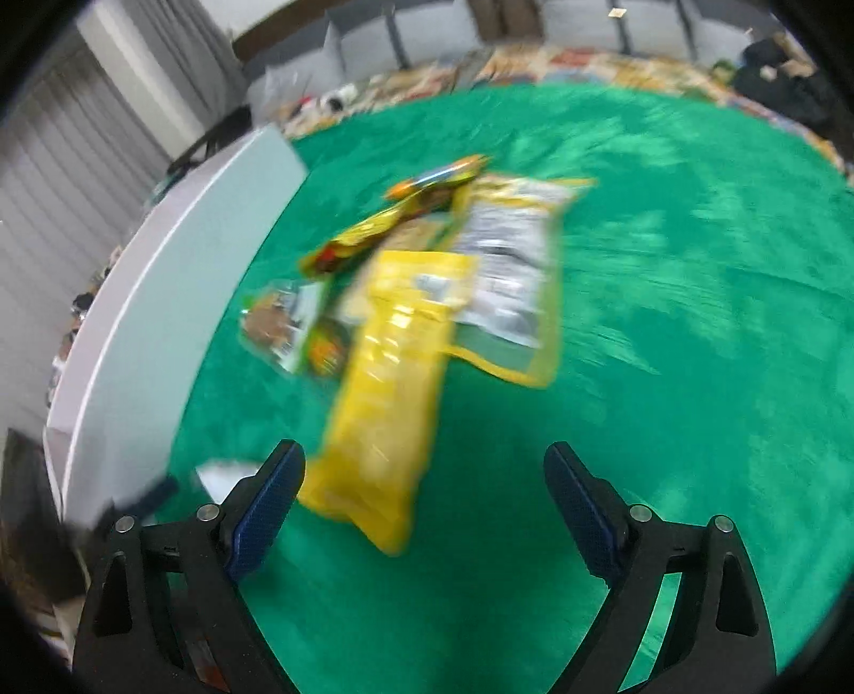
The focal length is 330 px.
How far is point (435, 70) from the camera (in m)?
0.749
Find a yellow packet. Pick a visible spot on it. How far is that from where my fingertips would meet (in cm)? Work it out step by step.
Where the fingertips would meet: pixel (424, 444), depth: about 12.9 cm
Yellow packet: pixel (366, 473), depth: about 14.5 cm
Forward = object depth - fingertip depth = 14.5 - 12.9 = 1.6 cm
Right of the fingertips: about -2.7 cm
Down from the fingertips: about 1.9 cm
Straight-line distance = sqrt(forward^2 + right^2 + down^2) = sqrt(1.6^2 + (-2.7)^2 + 1.9^2) = 3.7 cm
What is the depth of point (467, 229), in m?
0.187
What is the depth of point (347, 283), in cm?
21.3
